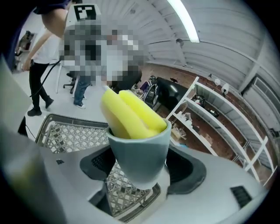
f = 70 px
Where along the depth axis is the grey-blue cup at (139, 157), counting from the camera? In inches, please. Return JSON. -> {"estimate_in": 2.1}
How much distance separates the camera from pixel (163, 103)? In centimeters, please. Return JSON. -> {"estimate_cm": 166.5}
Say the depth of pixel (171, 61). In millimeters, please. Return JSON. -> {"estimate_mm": 2206}
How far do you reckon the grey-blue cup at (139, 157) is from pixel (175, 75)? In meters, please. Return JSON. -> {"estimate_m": 2.672}
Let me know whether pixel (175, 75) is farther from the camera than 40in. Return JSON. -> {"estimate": true}
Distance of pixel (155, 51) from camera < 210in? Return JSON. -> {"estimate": true}
